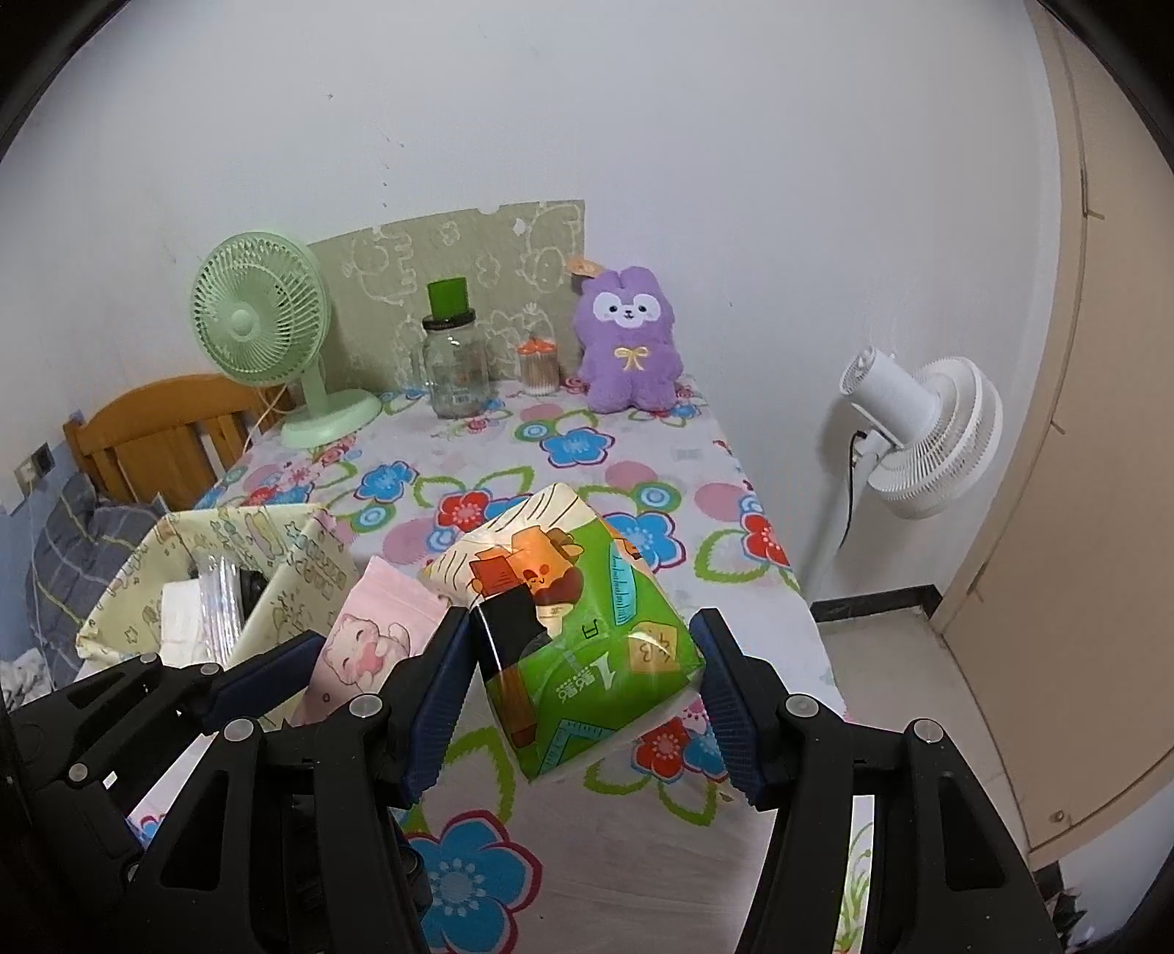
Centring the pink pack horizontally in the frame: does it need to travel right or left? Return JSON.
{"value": "right"}
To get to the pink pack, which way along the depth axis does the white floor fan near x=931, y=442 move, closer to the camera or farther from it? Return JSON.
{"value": "closer"}
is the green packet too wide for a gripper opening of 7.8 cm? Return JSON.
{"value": false}
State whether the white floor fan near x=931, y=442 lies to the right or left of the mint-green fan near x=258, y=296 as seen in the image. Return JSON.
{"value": "right"}
